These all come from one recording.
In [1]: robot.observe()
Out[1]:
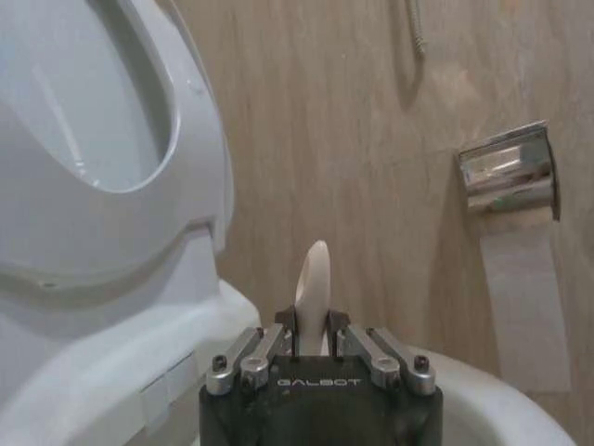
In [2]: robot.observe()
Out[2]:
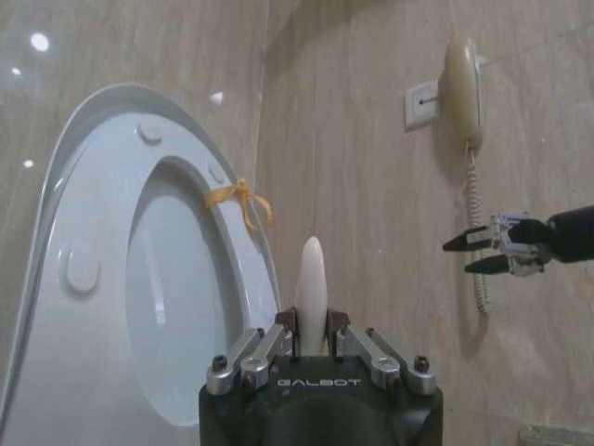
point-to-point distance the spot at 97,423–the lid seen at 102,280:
4.3 inches
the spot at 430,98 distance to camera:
32.1 inches
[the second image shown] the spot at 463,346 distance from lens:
25.6 inches
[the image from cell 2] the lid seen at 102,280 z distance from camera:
13.0 inches
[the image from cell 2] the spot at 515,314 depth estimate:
24.1 inches
